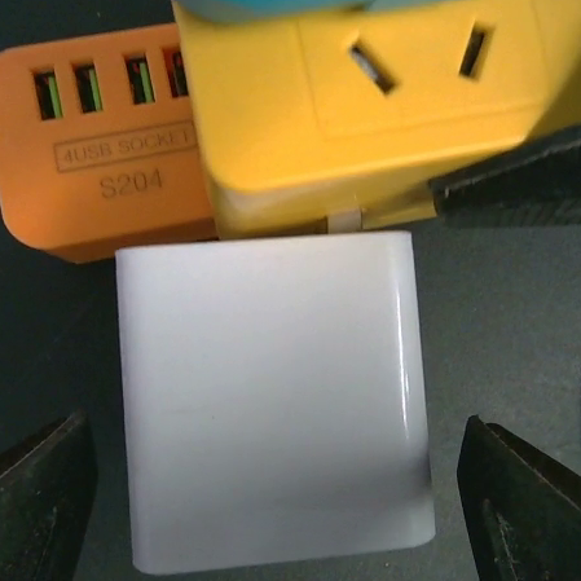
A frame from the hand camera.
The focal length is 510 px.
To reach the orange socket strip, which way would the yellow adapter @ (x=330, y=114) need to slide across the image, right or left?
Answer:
left
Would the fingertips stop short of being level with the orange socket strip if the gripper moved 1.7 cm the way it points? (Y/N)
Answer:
Y
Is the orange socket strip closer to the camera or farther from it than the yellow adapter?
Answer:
farther
